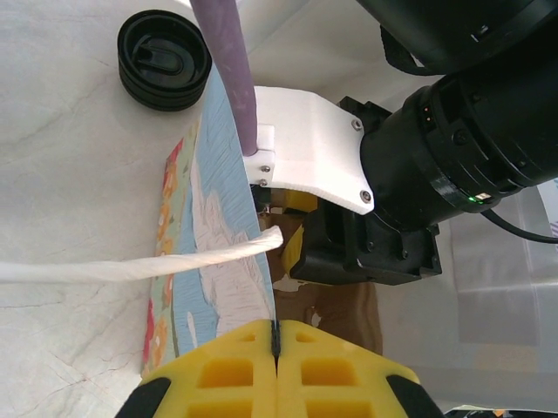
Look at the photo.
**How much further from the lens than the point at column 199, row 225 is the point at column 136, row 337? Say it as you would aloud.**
Sixteen centimetres.

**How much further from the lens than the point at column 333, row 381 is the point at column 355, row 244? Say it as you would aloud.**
Eight centimetres.

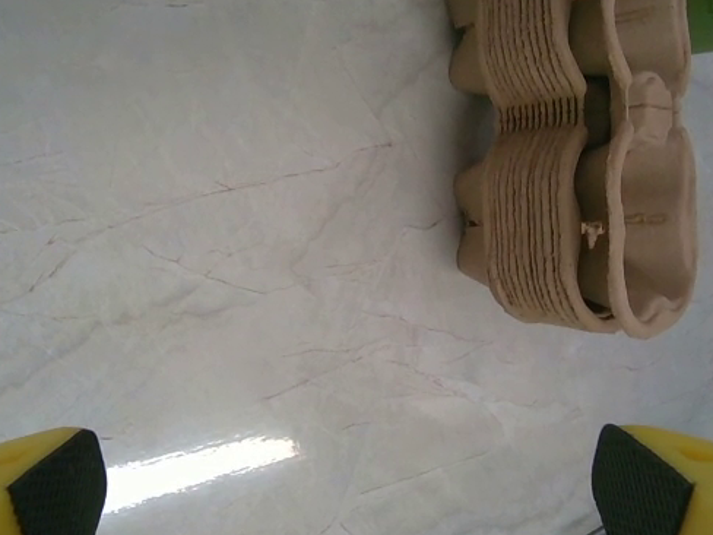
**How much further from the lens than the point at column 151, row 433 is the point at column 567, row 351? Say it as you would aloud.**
Seventeen centimetres.

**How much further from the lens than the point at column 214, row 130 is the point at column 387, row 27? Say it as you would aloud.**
Five centimetres.

